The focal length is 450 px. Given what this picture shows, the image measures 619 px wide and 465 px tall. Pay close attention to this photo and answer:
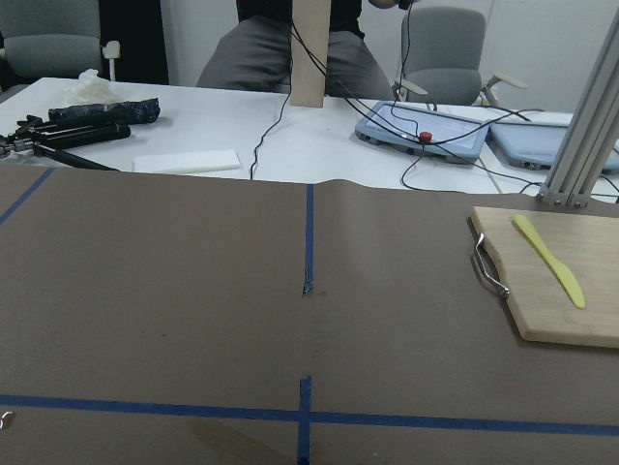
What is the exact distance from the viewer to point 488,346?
0.467 m

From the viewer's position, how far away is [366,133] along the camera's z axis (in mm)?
1078

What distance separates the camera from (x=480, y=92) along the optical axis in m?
2.107

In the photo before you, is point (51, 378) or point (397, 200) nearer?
point (51, 378)

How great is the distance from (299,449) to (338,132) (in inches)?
34.59

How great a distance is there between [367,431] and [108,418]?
218 mm

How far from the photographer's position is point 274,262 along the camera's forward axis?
0.553 metres

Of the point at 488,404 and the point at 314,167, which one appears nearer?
the point at 488,404

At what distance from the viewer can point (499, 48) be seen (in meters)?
2.413

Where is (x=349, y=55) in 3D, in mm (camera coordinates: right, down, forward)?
(125, -564, 1417)

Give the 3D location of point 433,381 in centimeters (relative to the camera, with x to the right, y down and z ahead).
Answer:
(11.8, 13.9, 42.8)

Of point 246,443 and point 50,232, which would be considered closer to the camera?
point 246,443

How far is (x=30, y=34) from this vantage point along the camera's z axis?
203.1 cm

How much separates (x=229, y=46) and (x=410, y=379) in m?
1.289

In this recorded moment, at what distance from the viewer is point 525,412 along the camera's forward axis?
1.338 feet

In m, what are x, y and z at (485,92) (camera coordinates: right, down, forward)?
(0.817, -0.665, 2.099)

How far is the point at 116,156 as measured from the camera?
951mm

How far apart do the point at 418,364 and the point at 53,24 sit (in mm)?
2309

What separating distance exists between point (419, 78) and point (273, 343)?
180.8 cm

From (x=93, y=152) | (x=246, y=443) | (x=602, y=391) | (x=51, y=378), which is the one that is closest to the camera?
(x=246, y=443)

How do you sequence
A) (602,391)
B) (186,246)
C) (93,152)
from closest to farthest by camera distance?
(602,391)
(186,246)
(93,152)

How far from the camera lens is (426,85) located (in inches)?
78.45

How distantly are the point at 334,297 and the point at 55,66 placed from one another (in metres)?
2.150
